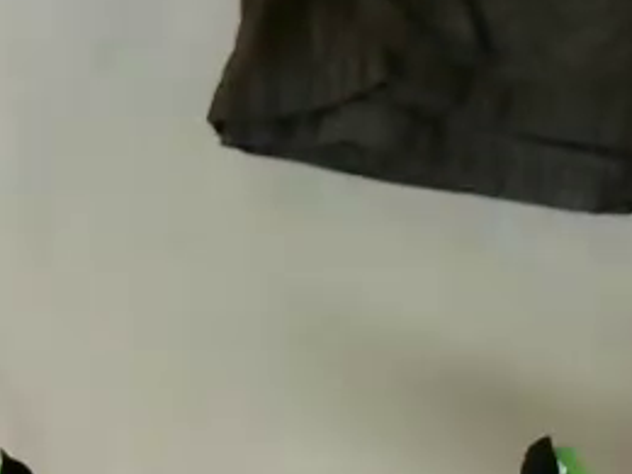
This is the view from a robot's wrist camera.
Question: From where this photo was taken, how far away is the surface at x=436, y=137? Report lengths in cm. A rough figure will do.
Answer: The camera is 26cm from the surface at x=436, y=137.

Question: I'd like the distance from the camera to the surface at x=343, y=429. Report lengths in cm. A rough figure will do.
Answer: Its depth is about 30cm.

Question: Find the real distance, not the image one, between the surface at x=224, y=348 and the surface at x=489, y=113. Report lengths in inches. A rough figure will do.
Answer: 5in

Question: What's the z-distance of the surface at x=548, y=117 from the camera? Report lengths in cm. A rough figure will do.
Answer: I'd say 24cm.

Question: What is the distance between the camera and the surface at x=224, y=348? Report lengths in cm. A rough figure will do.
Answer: 32cm.

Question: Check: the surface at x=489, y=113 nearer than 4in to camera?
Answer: No.

